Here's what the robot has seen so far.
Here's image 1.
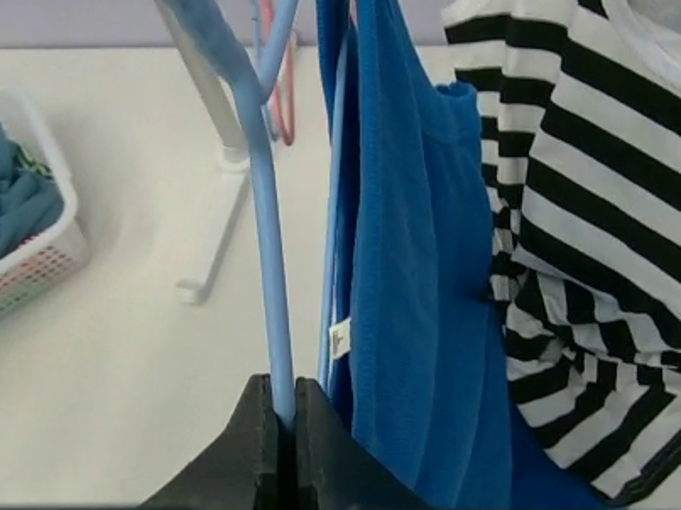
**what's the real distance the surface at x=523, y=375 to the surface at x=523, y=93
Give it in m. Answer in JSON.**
{"answer_m": 0.221}

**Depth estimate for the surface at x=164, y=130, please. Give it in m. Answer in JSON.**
{"answer_m": 0.819}

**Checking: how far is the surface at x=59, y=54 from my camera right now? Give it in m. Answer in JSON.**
{"answer_m": 0.936}

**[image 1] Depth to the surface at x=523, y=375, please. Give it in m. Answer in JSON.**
{"answer_m": 0.544}

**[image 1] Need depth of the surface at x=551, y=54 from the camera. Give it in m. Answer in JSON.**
{"answer_m": 0.472}

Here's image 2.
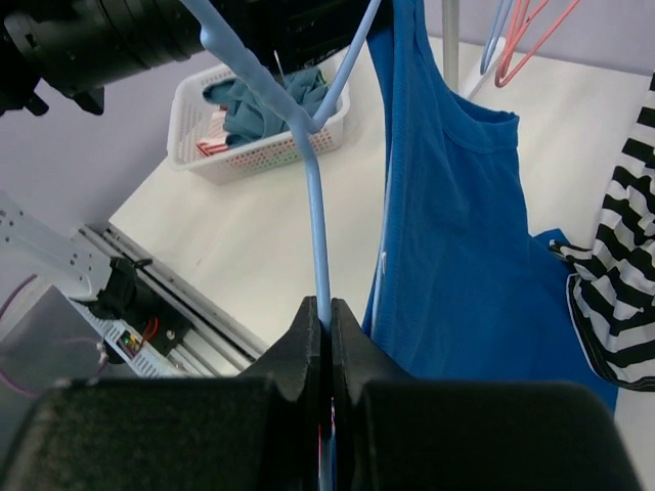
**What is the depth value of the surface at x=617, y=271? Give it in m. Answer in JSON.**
{"answer_m": 0.491}

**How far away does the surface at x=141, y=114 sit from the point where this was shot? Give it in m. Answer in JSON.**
{"answer_m": 0.865}

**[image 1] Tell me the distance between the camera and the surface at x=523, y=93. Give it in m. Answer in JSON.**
{"answer_m": 0.489}

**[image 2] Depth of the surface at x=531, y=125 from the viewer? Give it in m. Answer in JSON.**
{"answer_m": 0.670}

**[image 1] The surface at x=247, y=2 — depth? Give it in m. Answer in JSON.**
{"answer_m": 0.806}

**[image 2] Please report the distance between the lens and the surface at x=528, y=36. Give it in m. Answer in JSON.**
{"answer_m": 0.722}

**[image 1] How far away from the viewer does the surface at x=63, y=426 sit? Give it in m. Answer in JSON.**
{"answer_m": 0.639}

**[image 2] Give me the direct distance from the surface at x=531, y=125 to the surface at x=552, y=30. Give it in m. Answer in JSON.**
{"answer_m": 0.167}

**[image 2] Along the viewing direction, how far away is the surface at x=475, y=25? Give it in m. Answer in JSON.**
{"answer_m": 0.767}

